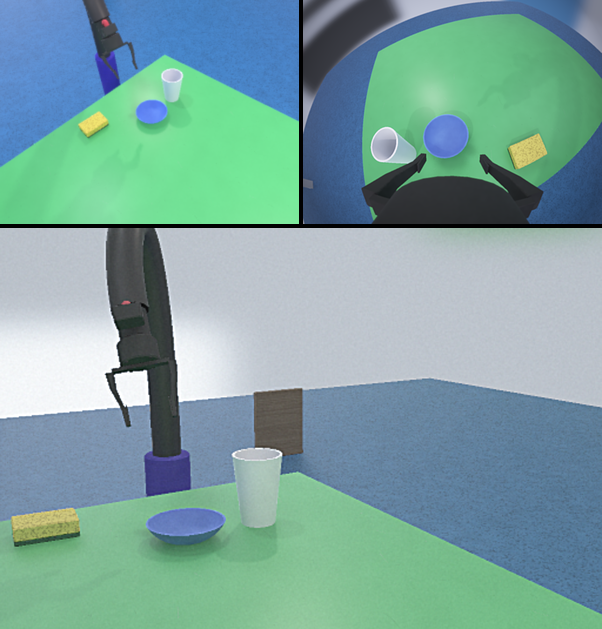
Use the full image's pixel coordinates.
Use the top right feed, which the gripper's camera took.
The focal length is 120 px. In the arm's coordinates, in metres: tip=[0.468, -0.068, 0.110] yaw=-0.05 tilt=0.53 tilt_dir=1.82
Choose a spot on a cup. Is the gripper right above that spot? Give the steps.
Cup: at (388, 146)
Spot straight below the gripper: (464, 166)
Gap right in the picture ≈ -0.177 m
Gap up in the picture ≈ 0.032 m
Picture right, in the arm's axes = (cos(yaw), sin(yaw)) = (cos(-0.05), sin(-0.05)) = (0.999, -0.050)
Picture up, in the arm's axes = (-sin(yaw), cos(yaw)) = (0.050, 0.999)
Move = gap right · picture right + gap up · picture up = -0.177 · (0.999, -0.050) + 0.032 · (0.050, 0.999) = (-0.175, 0.041) m
Target = tip + move = (0.468, -0.068) + (-0.175, 0.041) = (0.293, -0.027) m
Length of the move = √((-0.175)² + 0.041²) = 0.180 m
Lined up (within 0.02 m)? 0.180 ≥ 0.02, so no
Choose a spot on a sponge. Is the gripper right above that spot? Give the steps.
Sponge: at (527, 151)
Spot straight below the gripper: (464, 166)
Gap right in the picture ≈ 0.144 m
Gap up in the picture ≈ 0.018 m
Picture right, in the arm's axes = (cos(yaw), sin(yaw)) = (cos(-0.05), sin(-0.05)) = (0.999, -0.050)
Picture up, in the arm's axes = (-sin(yaw), cos(yaw)) = (0.050, 0.999)
Move = gap right · picture right + gap up · picture up = 0.144 · (0.999, -0.050) + 0.018 · (0.050, 0.999) = (0.145, 0.011) m
Target = tip + move = (0.468, -0.068) + (0.145, 0.011) = (0.613, -0.057) m
Length of the move = √(0.145² + 0.011²) = 0.145 m
Lined up (within 0.02 m)? 0.145 ≥ 0.02, so no
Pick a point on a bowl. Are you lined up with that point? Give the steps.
Bowl: at (445, 135)
Spot straight below the gripper: (464, 166)
Gap right in the picture ≈ -0.046 m
Gap up in the picture ≈ 0.076 m
Picture right, in the arm's axes = (cos(yaw), sin(yaw)) = (cos(-0.05), sin(-0.05)) = (0.999, -0.050)
Picture up, in the arm's axes = (-sin(yaw), cos(yaw)) = (0.050, 0.999)
Move = gap right · picture right + gap up · picture up = -0.046 · (0.999, -0.050) + 0.076 · (0.050, 0.999) = (-0.042, 0.078) m
Target = tip + move = (0.468, -0.068) + (-0.042, 0.078) = (0.426, 0.010) m
Length of the move = √((-0.042)² + 0.078²) = 0.089 m
Lined up (within 0.02 m)? 0.089 ≥ 0.02, so no
